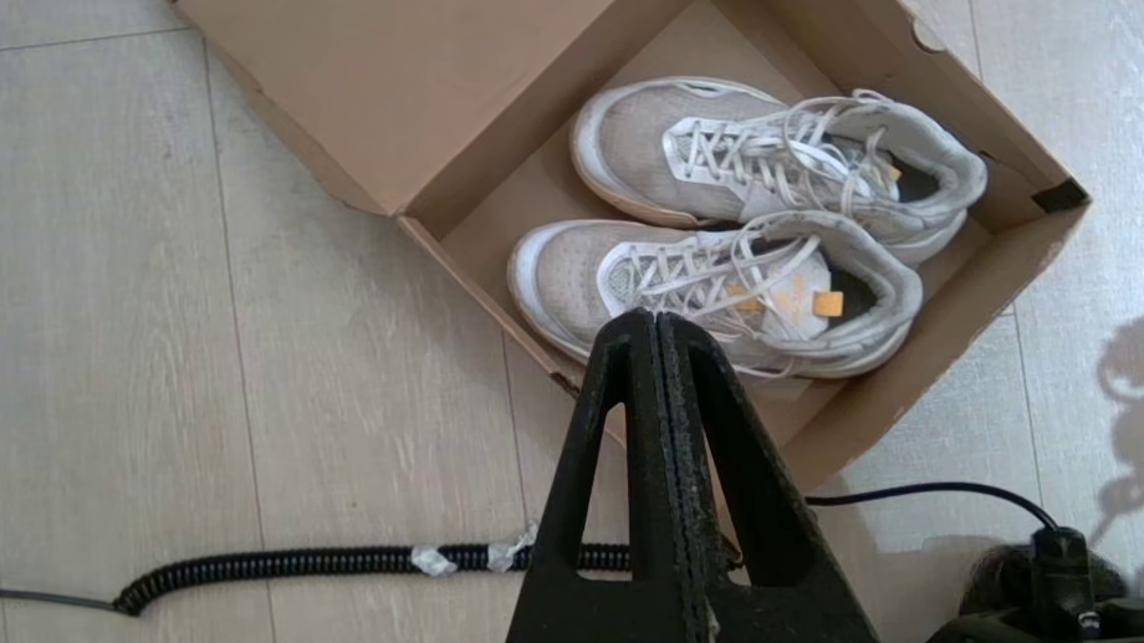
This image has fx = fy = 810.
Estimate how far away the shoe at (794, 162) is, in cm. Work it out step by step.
Real size ~ 28.6 cm
Edge pixels: (575, 127), (981, 193)
Size in the image = sqrt((981 - 575)**2 + (193 - 127)**2) = 411 px
Distance from the camera = focal length * real size / size in the image = 810 * 28.6 / 411 = 56.4 cm
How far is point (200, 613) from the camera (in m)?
0.622
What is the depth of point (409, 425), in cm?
62.7
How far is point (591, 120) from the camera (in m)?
0.599
